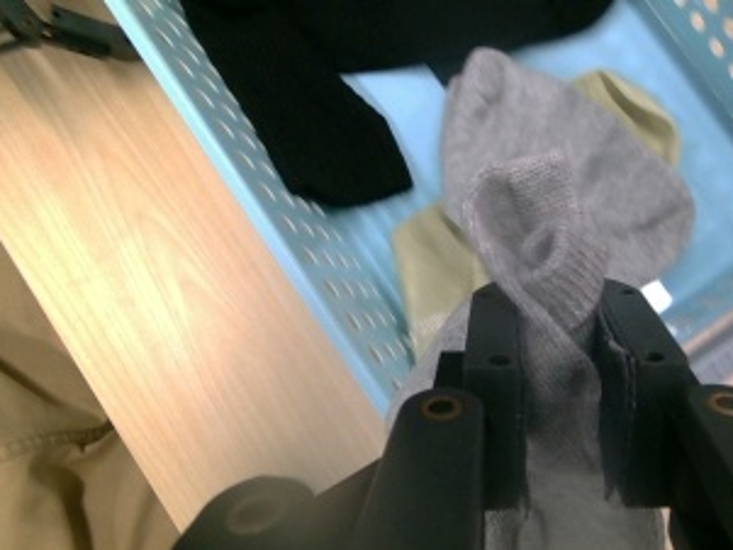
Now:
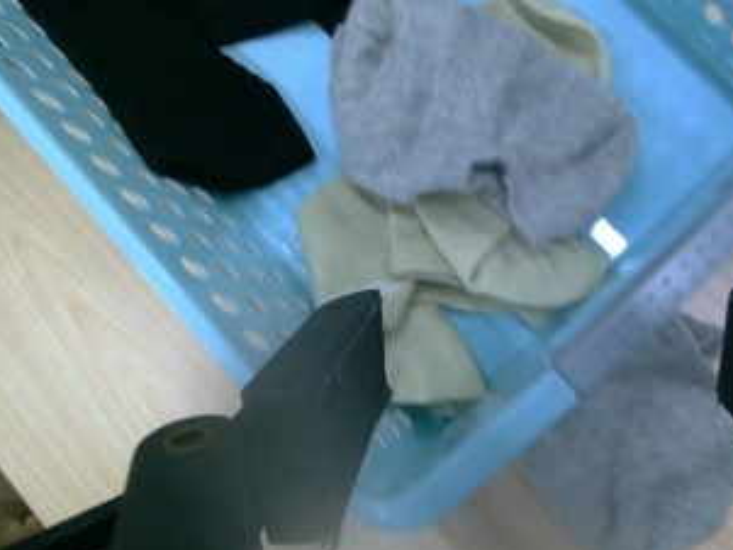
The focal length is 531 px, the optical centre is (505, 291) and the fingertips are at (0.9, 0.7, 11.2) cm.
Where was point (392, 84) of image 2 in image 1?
[497, 144]
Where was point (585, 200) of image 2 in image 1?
[644, 267]
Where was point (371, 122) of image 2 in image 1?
[474, 174]
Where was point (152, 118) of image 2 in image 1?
[286, 139]
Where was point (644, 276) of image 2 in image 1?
[695, 354]
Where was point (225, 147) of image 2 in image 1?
[340, 169]
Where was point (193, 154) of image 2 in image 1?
[314, 174]
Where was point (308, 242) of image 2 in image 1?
[402, 262]
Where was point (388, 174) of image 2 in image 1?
[481, 219]
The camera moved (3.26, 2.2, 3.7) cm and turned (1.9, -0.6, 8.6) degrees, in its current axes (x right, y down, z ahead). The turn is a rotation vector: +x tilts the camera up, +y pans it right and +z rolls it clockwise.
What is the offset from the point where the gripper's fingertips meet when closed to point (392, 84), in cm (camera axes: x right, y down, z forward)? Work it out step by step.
Same point in image 1: (497, 144)
Lens distortion: small
Corrected for the turn = (497, 144) rotated by (-1.9, 0.6, -8.6) degrees = (482, 165)
Parallax in x = 482 − 392 = 90 px
Pixels from centre = 482 − 505 = -23 px
Depth = (focal length × move right − pixels from centre × move ahead) / parallax = (531 × 3.26 − (-23) × 3.7) / 90 = (1731.06 − (-85.1)) / 90 = 1816.16 / 90 = 20.2 cm
Right of the camera = (x − centre x) × depth / focal length = (392 − 505) × 20.2 / 531 = -4.3 cm
Down from the camera = (y − centre y) × depth / focal length = (84 − 291) × 20.2 / 531 = -7.9 cm
From the fingertips = (right, down, depth) − fingertips = (-4.3, -7.9, 20.2) − (0.9, 0.7, 11.2) = (-5.2, -8.6, 9.0) cm
Would the fingertips close on that exact spot? no
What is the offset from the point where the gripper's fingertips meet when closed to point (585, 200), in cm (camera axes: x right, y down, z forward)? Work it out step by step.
Same point in image 1: (644, 267)
Lens distortion: small
Corrected for the turn = (644, 267) rotated by (-1.9, 0.6, -8.6) degrees = (646, 264)
Parallax in y = 264 − 200 = 64 px
Pixels from centre = 264 − 291 = -27 px
Depth = (focal length × move down − pixels from centre × move ahead) / parallax = (531 × 2.2 − (-27) × 3.7) / 64 = (1168.2 − (-99.9)) / 64 = 1268.1 / 64 = 19.8 cm
Right of the camera = (x − centre x) × depth / focal length = (585 − 505) × 19.8 / 531 = 3.0 cm
Down from the camera = (y − centre y) × depth / focal length = (200 − 291) × 19.8 / 531 = -3.4 cm
From the fingertips = (right, down, depth) − fingertips = (3.0, -3.4, 19.8) − (0.9, 0.7, 11.2) = (2.1, -4.1, 8.6) cm
Would the fingertips close on that exact spot? no
